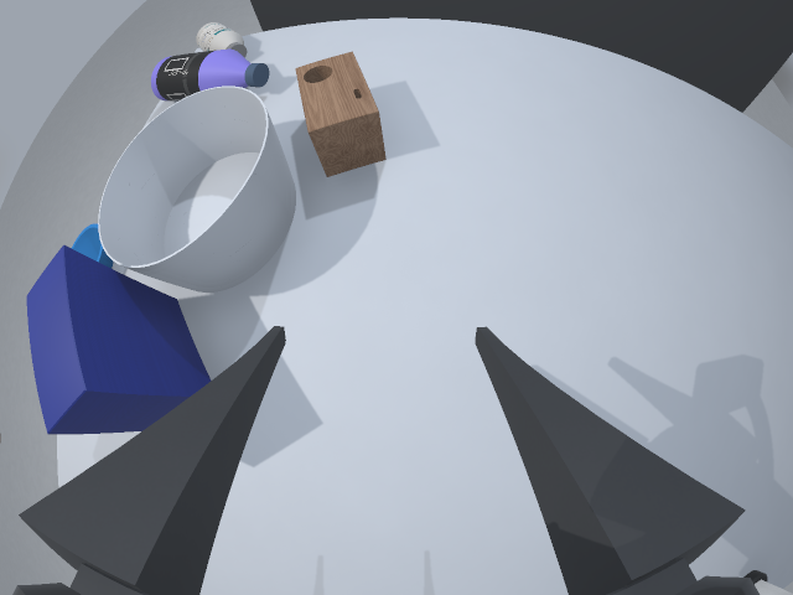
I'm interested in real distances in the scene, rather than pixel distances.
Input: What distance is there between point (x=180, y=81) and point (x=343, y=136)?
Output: About 0.271m
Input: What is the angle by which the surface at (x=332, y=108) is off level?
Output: About 0 degrees
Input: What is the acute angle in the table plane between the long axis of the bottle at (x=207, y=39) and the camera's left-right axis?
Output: About 49 degrees
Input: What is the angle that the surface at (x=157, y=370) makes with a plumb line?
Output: About 0 degrees
